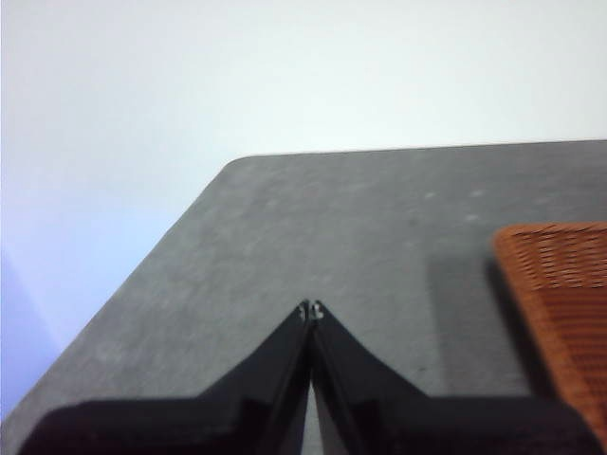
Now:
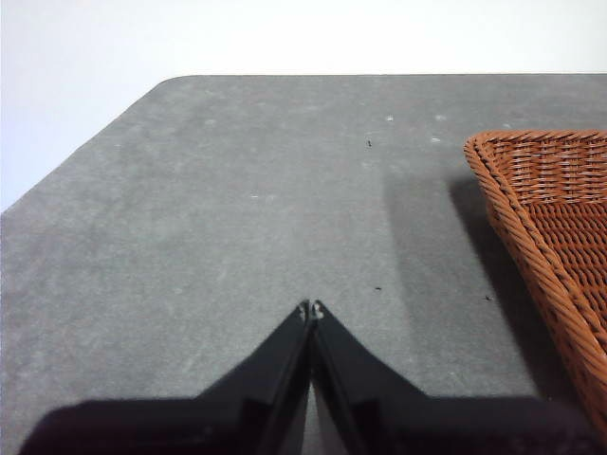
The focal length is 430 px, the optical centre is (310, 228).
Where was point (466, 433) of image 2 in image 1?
on the gripper
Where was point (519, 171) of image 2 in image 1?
[545, 259]
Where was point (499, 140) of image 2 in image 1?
[525, 233]
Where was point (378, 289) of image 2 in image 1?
[421, 370]
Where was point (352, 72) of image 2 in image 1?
[395, 147]
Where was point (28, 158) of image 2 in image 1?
[115, 228]
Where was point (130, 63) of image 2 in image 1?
[202, 147]
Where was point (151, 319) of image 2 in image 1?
hidden
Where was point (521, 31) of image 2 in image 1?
[553, 105]
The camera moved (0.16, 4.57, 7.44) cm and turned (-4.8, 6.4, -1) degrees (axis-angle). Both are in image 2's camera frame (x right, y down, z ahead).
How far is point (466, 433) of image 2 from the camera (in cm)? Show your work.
Match in image 1: it moves with the camera, so can't triangulate
Depth ≈ 5.2 cm
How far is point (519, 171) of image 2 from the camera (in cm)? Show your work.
Match in image 1: (545, 259)
Lens distortion: small
Corrected for the turn = (545, 259) rotated by (4.8, -6.4, 1) degrees = (485, 226)
Parallax in y = 226 - 171 = 55 px
Pixels from centre = 226 - 228 = -2 px
Depth = (focal length · move down - pixels from centre · move ahead) / parallax = (430 · 4.57 - (-2) · 7.44) / 55 = (1965.1 - (-14.88)) / 55 = 1979.98 / 55 = 36.0 cm
